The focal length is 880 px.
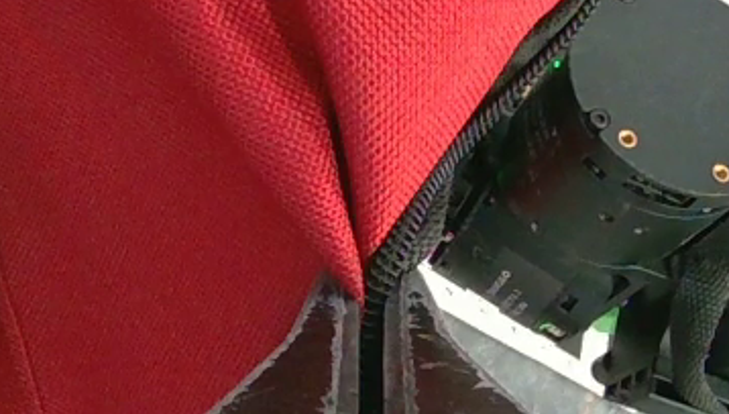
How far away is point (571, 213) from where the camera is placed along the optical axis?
21.4cm

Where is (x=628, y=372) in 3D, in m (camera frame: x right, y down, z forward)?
(0.078, 0.049, 0.261)

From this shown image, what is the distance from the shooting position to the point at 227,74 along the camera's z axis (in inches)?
5.02

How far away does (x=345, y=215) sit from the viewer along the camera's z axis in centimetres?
12.7

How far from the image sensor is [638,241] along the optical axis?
214 millimetres

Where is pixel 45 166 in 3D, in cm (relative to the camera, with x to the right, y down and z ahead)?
(-6.7, -0.9, 18.8)

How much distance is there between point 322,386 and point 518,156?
0.14m

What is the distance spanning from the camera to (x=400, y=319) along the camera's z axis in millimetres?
114

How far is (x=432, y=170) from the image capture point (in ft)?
0.42

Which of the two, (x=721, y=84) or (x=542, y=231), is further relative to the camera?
(x=542, y=231)

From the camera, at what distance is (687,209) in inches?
7.58

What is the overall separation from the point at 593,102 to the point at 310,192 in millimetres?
90

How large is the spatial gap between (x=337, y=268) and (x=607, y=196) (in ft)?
0.32

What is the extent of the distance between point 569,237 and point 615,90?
0.04m

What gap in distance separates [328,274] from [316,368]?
1.33 inches

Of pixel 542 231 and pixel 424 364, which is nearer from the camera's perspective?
pixel 424 364

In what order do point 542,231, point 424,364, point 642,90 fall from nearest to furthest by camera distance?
point 424,364 < point 642,90 < point 542,231

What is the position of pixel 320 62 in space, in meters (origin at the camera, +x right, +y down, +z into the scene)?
(-0.006, -0.020, 0.123)

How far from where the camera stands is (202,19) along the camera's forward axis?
0.417 ft

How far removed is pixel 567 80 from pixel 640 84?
0.055 feet

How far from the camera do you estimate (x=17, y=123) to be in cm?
18.7

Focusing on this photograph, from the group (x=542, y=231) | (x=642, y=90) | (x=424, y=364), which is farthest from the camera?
(x=542, y=231)
